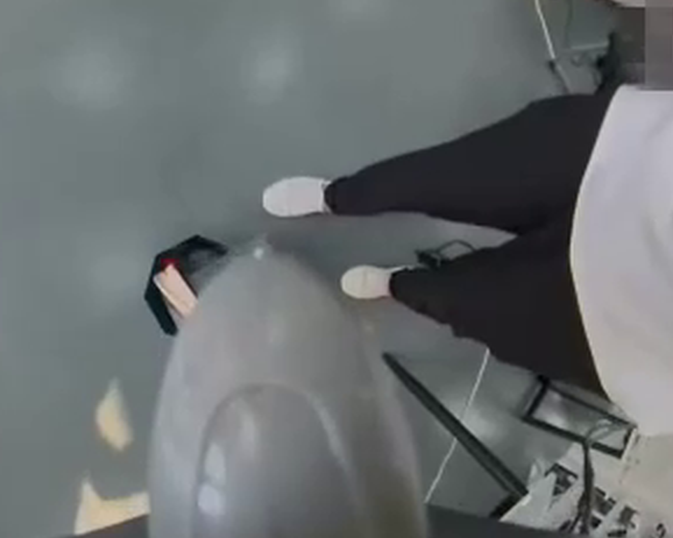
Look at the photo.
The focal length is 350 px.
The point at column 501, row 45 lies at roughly 55.7 in from the camera.
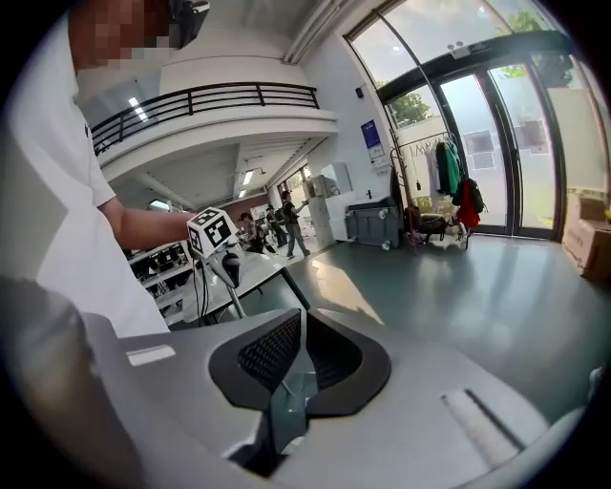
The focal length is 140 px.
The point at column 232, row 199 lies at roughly 199.9 in from the camera.
